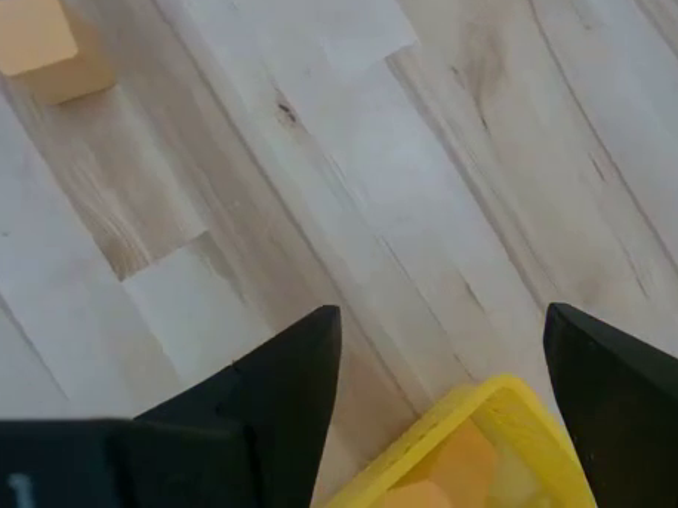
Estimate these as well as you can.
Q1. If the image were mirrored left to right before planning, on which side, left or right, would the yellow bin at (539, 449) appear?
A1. Left

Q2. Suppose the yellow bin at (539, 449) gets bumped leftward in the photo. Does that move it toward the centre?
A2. Yes

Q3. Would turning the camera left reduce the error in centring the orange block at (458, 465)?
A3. No

